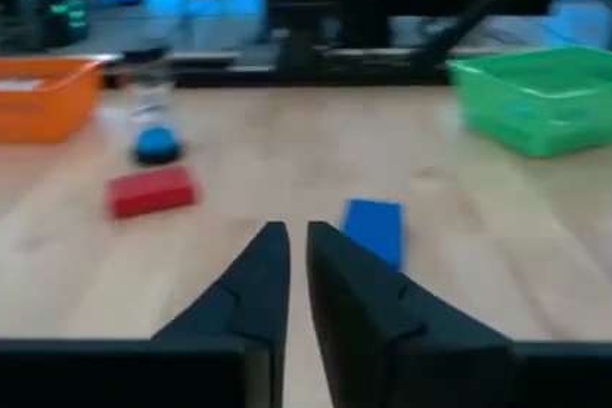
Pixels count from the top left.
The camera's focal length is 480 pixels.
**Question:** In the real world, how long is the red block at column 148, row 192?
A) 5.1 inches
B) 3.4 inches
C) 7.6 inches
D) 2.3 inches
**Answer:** D

